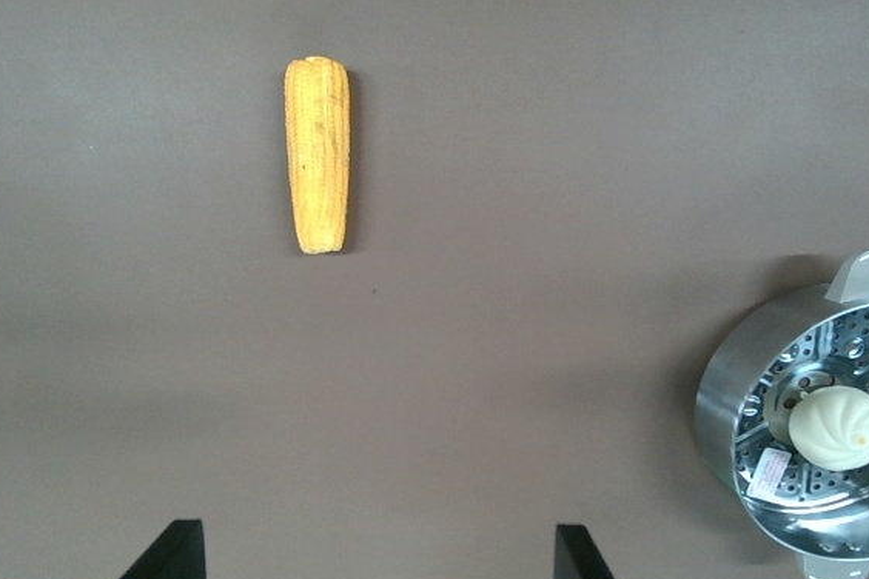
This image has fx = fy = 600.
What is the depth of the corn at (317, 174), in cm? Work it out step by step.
Physical span: about 15.4 cm
Opposite edges: (317, 57), (317, 253)
Apparent span = 253 - 57 = 196 px
Depth = focal length * physical span / apparent span = 600 * 15.4 / 196 = 47.1 cm
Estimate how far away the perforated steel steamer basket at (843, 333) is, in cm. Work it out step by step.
Physical span: about 26.0 cm
Opposite edges: (804, 288), (804, 572)
Apparent span = 572 - 288 = 284 px
Depth = focal length * physical span / apparent span = 600 * 26.0 / 284 = 54.9 cm
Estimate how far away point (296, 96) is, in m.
0.467
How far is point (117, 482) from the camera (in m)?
0.600
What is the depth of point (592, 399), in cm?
57.3
